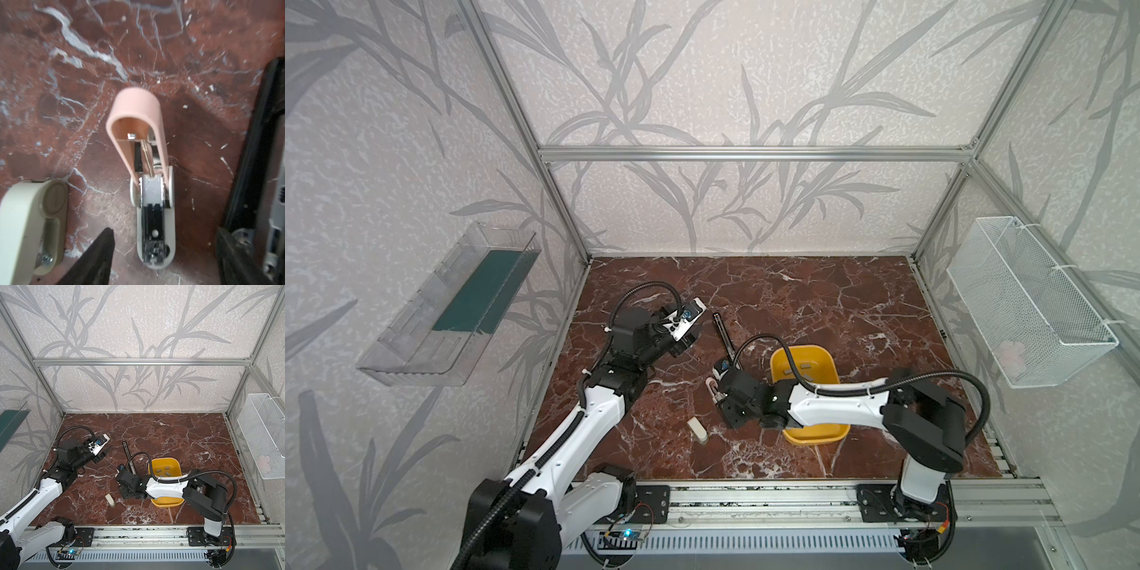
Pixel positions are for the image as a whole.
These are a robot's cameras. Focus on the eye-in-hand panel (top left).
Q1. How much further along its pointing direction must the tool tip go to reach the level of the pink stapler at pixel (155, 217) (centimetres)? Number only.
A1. 1.4

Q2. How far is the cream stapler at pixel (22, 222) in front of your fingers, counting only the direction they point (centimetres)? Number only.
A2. 1.0

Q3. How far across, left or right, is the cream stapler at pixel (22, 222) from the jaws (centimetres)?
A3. 8.9 left

